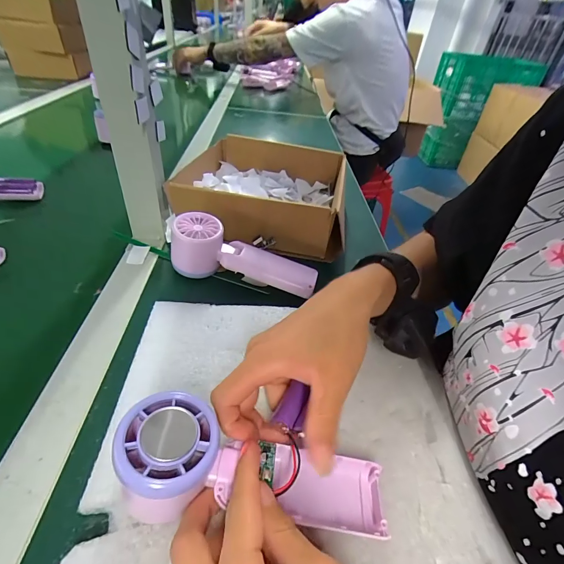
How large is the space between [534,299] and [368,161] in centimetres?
119.8

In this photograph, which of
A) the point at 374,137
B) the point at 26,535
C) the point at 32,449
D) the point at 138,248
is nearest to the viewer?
the point at 26,535

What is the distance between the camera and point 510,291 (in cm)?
20.8

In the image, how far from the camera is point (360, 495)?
21.6 centimetres

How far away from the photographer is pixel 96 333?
11.85 inches

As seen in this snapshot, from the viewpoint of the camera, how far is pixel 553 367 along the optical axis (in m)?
0.188

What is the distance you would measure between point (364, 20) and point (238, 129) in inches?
23.40

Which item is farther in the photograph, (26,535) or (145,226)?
(145,226)

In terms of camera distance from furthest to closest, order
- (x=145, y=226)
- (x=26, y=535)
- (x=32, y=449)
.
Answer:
(x=145, y=226)
(x=32, y=449)
(x=26, y=535)

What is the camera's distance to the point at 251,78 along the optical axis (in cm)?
123.2

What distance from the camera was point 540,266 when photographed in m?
0.199

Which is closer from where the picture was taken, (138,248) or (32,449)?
(32,449)

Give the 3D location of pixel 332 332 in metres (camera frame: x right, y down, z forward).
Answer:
(0.033, 0.033, 0.219)

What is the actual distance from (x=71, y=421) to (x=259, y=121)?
83.9cm

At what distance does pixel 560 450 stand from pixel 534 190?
0.147m

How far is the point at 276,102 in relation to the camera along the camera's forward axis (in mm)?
1262

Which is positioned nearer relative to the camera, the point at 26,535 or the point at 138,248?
the point at 26,535

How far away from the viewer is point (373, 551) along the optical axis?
0.648 ft

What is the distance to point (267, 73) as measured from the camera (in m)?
1.241

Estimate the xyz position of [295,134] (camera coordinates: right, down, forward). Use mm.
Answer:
(44, -474, 1064)

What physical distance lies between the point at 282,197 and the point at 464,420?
0.386 m

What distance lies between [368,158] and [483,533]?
126.0 centimetres

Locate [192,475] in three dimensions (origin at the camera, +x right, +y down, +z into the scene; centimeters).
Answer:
(-4.7, 10.1, 17.2)
